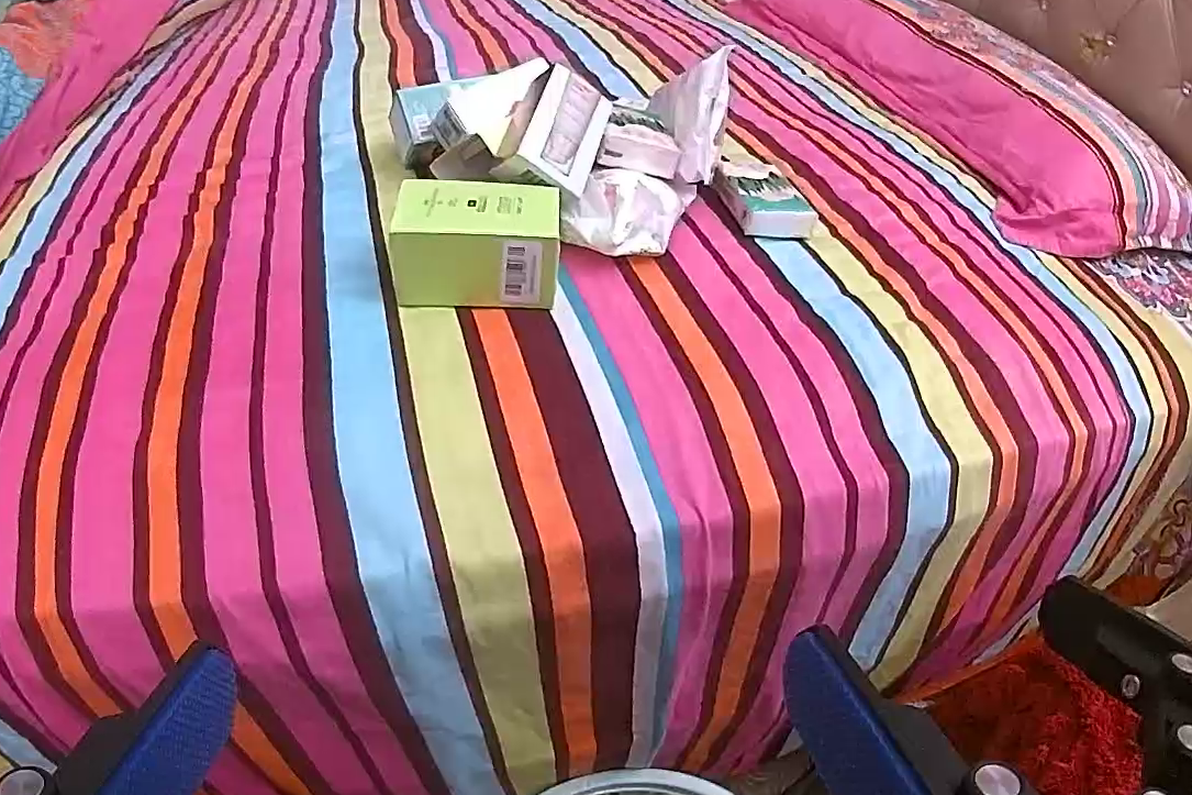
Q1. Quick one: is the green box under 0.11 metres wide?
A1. Yes

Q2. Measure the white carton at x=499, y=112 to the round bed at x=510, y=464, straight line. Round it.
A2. 0.24 metres

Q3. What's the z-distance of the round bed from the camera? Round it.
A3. 0.29 metres

